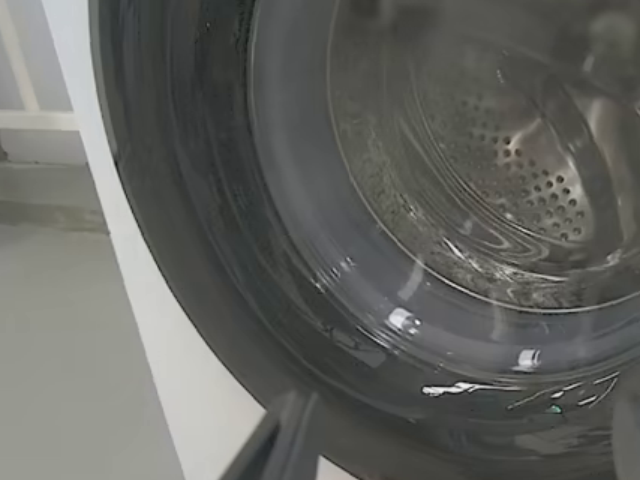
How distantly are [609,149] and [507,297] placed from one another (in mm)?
108

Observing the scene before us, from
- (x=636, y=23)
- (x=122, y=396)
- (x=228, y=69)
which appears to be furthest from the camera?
(x=122, y=396)

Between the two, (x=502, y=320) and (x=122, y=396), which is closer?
(x=502, y=320)

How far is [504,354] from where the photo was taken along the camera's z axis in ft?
1.399

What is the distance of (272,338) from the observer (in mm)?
473

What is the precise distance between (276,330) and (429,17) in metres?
0.210

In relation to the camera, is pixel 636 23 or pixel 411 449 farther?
pixel 411 449

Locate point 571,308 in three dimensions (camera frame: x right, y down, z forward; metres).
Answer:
(0.143, 0.039, 0.404)

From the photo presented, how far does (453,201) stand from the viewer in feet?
1.423

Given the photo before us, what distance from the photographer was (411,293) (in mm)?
453

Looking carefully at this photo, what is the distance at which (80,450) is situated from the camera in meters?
0.937

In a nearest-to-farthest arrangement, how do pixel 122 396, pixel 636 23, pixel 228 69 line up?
pixel 636 23, pixel 228 69, pixel 122 396

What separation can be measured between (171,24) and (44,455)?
0.690 metres

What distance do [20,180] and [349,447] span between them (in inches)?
51.52

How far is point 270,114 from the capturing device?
43.9 cm

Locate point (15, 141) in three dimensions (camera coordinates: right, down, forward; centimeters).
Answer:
(-58.9, -18.9, 156.1)

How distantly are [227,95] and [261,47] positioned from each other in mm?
34

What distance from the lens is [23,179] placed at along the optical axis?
62.66 inches

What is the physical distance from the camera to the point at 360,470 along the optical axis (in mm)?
466

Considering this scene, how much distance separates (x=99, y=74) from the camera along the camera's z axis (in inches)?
17.96

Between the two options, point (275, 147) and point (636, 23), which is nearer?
point (636, 23)

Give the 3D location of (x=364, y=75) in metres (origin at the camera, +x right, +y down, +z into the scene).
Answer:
(0.026, -0.093, 0.427)

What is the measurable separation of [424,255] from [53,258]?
1235 mm
